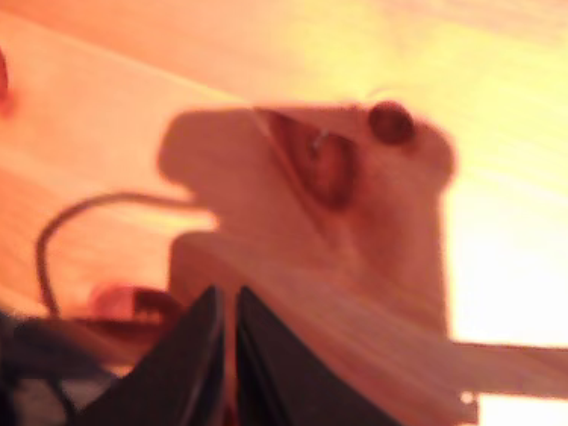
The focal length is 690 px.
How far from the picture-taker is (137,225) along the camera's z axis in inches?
9.43

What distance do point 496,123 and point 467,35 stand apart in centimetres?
3.0

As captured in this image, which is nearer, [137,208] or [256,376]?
[256,376]

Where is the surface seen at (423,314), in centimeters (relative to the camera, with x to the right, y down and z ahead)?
(4.3, 3.1, 22.2)

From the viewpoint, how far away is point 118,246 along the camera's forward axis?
240mm

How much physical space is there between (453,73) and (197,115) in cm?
8.6

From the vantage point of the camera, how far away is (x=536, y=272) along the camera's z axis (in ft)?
0.715

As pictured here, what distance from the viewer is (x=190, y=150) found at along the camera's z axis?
9.41 inches

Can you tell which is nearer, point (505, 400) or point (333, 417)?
point (333, 417)

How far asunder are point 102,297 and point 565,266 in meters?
0.149

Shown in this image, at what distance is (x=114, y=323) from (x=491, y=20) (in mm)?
161

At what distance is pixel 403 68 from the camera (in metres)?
0.229

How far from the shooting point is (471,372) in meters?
0.218

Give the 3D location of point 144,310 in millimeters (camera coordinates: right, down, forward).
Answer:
(-48, 33, 237)

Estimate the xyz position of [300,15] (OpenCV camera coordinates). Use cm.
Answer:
(0.6, -6.9, 23.7)

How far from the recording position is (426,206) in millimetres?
225

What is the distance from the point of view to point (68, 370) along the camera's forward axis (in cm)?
23.9

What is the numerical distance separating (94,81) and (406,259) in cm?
12.7

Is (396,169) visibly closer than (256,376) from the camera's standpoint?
No

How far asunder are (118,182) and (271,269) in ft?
0.207

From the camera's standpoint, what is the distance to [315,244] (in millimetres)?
229
